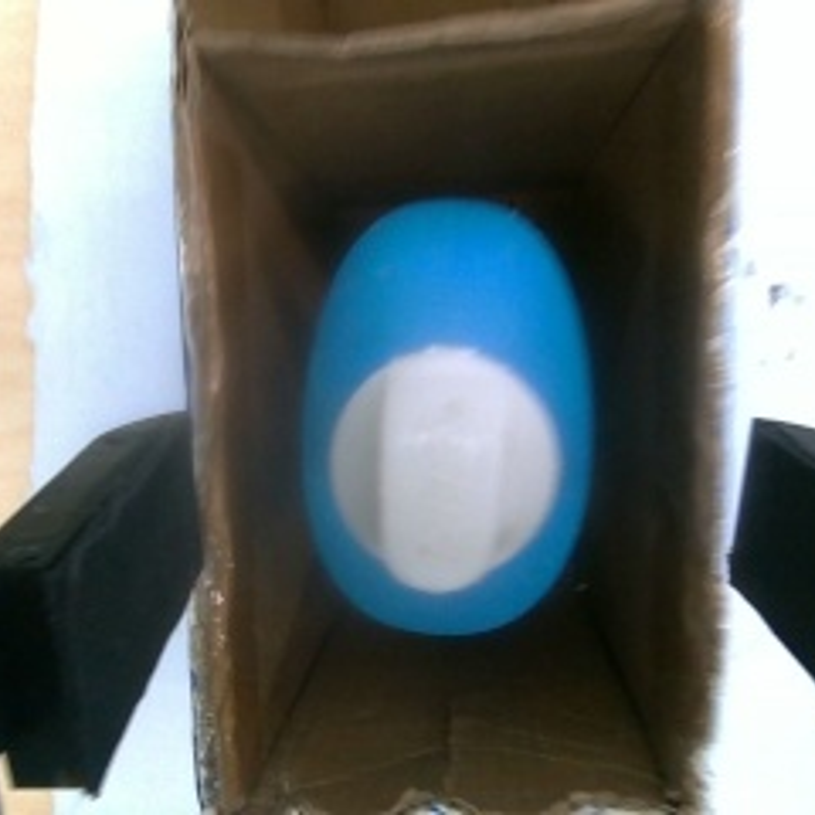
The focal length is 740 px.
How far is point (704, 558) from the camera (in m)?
0.137
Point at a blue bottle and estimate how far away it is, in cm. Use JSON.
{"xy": [453, 307], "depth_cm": 11.5}
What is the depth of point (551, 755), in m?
0.148
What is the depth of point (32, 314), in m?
0.322
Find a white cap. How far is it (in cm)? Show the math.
Location: (443, 463)
Endpoints: (364, 543), (523, 384)
Size in pixels = sqrt((523 - 364)^2 + (543 - 384)^2) = 225 px
Actual size ≈ 3.2 cm
Depth = focal length * actual size / size in pixels = 740 * 3.2 / 225 = 10.5 cm
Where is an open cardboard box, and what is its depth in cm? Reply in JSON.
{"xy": [252, 511], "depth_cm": 15.4}
